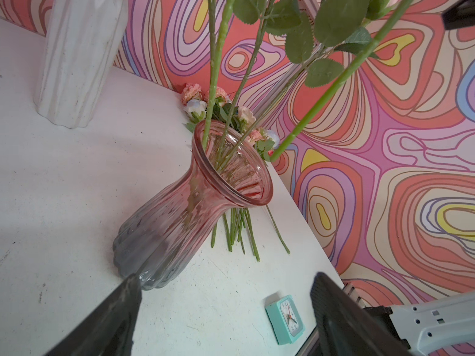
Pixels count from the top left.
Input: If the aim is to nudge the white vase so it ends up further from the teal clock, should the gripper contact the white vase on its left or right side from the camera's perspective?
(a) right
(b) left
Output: a
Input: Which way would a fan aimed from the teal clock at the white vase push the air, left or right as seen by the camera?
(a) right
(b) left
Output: b
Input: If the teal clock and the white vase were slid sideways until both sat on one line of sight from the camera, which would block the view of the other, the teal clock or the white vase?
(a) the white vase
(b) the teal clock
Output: a
